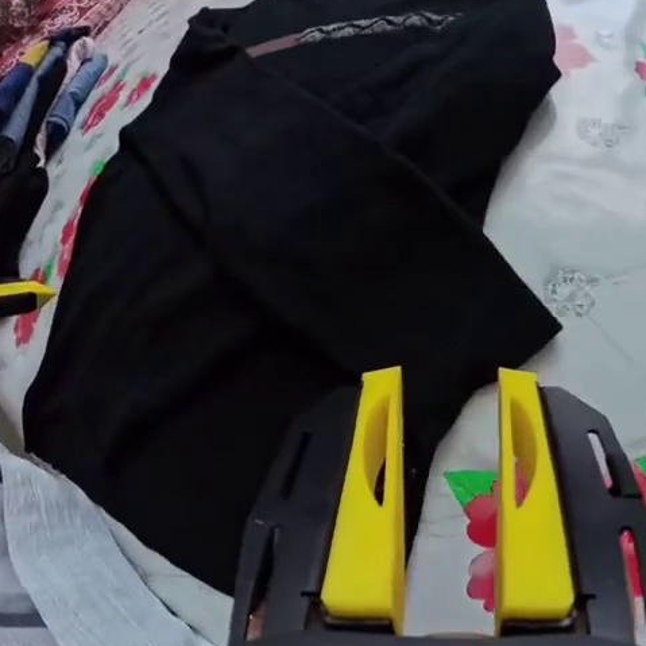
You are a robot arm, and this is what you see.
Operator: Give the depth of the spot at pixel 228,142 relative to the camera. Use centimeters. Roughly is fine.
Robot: 33 cm
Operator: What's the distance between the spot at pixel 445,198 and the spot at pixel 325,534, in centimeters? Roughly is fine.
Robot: 20 cm
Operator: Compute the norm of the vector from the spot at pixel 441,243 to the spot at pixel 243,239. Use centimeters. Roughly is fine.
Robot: 14 cm
